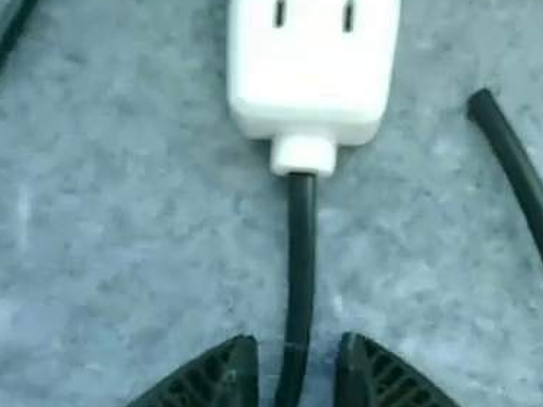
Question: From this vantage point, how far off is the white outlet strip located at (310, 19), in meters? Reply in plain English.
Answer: Maybe 0.131 m.

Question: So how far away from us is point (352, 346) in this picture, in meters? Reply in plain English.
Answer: Depth: 0.120 m.

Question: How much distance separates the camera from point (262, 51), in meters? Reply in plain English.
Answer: About 0.130 m from the camera.

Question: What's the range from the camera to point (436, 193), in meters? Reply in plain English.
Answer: Around 0.134 m.

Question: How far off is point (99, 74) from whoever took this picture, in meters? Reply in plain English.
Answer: Close to 0.141 m.

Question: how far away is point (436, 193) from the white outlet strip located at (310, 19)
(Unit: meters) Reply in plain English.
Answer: My estimate is 0.043 m.

